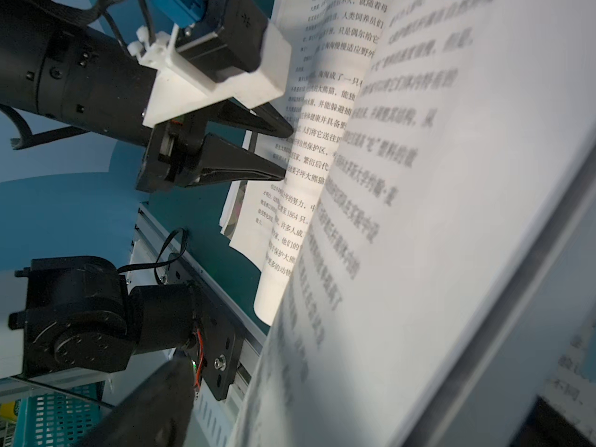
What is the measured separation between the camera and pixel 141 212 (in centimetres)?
61.3

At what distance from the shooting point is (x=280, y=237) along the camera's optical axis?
235 millimetres

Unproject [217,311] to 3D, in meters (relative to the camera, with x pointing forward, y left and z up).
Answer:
(0.330, 0.078, -0.080)

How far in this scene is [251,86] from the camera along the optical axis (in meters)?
0.16

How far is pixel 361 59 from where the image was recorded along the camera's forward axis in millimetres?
197

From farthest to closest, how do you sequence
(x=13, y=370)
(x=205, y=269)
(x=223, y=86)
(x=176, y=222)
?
(x=176, y=222) > (x=205, y=269) > (x=13, y=370) > (x=223, y=86)

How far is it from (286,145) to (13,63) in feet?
0.56

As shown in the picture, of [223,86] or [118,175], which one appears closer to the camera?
[223,86]

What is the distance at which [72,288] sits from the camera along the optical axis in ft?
0.94

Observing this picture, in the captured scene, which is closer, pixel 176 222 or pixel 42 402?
pixel 176 222

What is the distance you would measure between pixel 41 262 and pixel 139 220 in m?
0.33

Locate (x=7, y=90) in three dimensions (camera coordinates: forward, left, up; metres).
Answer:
(0.184, 0.159, 0.069)

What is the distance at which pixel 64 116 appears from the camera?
19.3cm

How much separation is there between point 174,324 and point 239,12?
0.951 feet

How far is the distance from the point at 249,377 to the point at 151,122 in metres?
0.21

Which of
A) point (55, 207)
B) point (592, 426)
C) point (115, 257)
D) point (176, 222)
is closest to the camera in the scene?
point (592, 426)

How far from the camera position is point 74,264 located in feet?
1.00

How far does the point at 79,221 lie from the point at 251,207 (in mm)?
421

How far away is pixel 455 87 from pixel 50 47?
211 mm

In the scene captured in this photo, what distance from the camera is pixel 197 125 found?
20.6 centimetres

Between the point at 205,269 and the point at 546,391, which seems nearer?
the point at 546,391

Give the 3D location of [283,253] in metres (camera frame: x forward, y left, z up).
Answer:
(0.230, 0.009, -0.019)

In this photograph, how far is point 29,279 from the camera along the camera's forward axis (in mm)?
285
